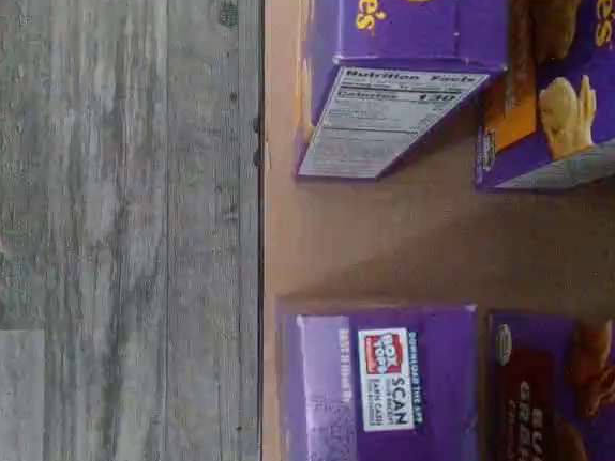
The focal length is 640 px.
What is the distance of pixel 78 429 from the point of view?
42.2 cm

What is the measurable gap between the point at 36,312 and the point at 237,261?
13.4 cm

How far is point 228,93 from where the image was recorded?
44.4 centimetres

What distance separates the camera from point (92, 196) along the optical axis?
0.433 metres

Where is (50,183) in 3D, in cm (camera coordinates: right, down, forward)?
(-17.0, -3.1, 43.2)

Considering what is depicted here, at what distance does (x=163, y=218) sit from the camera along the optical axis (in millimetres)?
435

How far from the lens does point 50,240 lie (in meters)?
0.430

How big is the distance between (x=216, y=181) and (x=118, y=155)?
0.221ft

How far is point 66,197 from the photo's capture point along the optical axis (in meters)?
0.432

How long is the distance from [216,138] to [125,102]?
0.065m

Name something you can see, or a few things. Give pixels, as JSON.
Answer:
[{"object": "white label", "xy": [385, 384]}]

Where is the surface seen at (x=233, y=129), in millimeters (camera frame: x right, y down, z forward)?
(-51, -69, 442)

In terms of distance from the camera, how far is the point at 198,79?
44.3cm

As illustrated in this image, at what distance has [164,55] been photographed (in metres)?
0.443

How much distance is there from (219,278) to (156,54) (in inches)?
6.22
